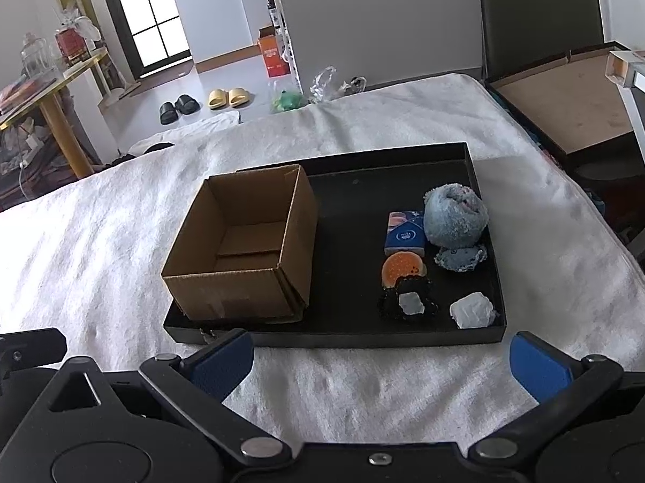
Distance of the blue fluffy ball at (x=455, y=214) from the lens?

roughly 448 mm

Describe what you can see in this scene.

A shallow black tray sits on a white cloth, holding an open cardboard box and a group of small items, including a fuzzy blue-grey ball and a crumpled white piece. The dark gripper with blue pads is at the bottom of the view. Behind the cloth are a window, two pairs of slippers on the floor and a side table with things on it.

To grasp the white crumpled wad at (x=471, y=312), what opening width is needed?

roughly 43 mm

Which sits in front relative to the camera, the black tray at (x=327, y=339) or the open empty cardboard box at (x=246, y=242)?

the black tray

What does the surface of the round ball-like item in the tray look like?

It looks fuzzy and mottled, with lighter and darker patches.

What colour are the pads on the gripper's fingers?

Dark blue

